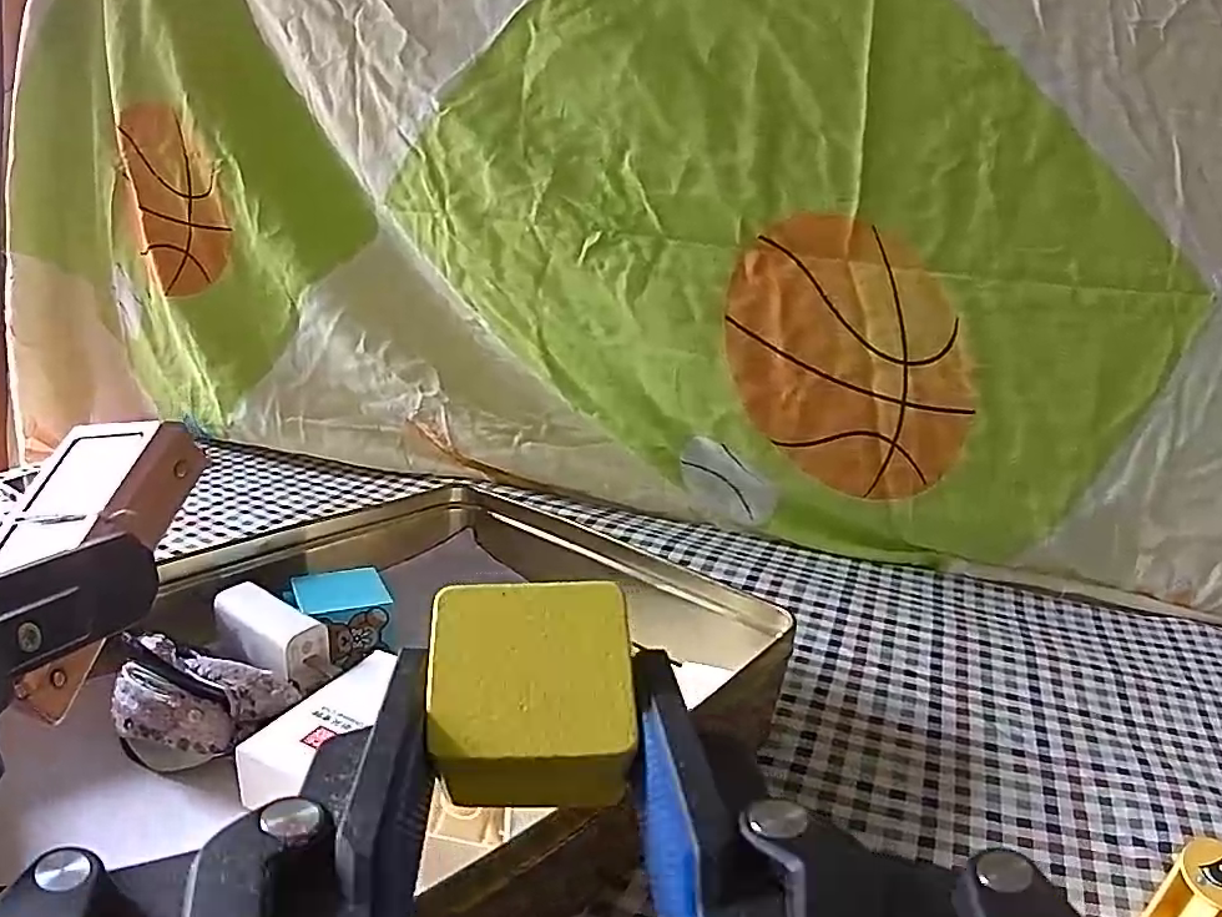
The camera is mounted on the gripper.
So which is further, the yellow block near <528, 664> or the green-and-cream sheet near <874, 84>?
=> The green-and-cream sheet, it's more distant.
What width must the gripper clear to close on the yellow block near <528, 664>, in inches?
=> 1.1 inches, roughly.
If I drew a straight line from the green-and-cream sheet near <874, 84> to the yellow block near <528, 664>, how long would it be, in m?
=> Close to 0.395 meters.
